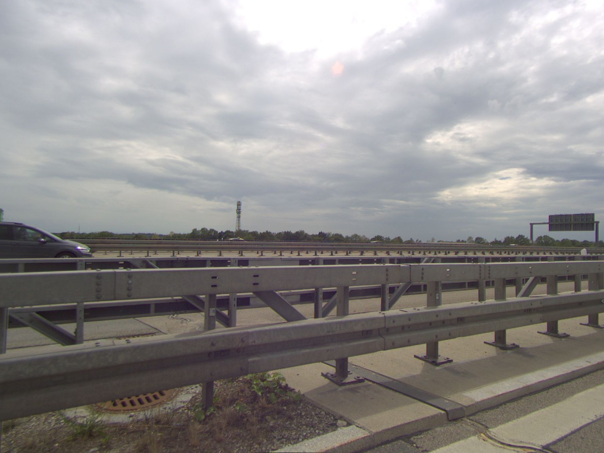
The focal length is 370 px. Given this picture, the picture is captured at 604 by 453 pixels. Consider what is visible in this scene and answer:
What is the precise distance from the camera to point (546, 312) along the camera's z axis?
4820mm

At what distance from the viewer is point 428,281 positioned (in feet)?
13.7

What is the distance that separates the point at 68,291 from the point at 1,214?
34.1 m

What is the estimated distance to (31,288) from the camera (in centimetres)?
836

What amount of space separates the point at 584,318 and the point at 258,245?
17883 mm

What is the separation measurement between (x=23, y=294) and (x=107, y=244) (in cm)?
1100

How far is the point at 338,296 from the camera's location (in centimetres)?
574

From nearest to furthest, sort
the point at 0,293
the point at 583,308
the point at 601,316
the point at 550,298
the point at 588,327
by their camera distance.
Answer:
the point at 550,298, the point at 583,308, the point at 588,327, the point at 601,316, the point at 0,293

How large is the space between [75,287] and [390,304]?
7.51 m

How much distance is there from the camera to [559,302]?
5.13 m

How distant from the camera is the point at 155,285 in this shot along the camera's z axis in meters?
9.76

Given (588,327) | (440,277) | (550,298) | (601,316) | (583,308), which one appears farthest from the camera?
(601,316)

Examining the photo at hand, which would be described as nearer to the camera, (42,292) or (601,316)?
(601,316)

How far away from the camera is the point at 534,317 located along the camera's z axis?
4657 millimetres

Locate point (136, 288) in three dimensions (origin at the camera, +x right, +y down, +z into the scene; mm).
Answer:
(-4116, 1482, 9089)

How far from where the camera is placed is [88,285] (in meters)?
9.15

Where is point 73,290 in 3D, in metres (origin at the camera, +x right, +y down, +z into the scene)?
(-5.40, 1.44, 8.60)

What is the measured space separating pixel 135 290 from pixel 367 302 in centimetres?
556

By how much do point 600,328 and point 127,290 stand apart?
9.37 meters

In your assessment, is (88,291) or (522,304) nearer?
(522,304)

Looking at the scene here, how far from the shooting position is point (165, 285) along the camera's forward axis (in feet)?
31.5

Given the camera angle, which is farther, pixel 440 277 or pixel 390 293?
pixel 390 293

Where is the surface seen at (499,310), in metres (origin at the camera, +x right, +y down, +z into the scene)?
(2.29, 0.94, 4.36)
